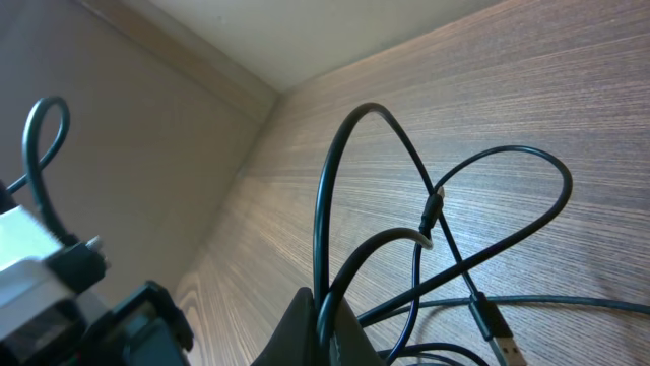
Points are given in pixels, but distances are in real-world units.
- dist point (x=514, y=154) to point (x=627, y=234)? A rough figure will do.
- 4 inches
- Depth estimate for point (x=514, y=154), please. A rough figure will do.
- 11 inches
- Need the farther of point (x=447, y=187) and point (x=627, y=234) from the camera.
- point (x=447, y=187)
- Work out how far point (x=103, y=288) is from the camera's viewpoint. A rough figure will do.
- 33 inches
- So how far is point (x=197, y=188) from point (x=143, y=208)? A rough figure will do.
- 6 inches
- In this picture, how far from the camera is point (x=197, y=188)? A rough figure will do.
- 36 inches
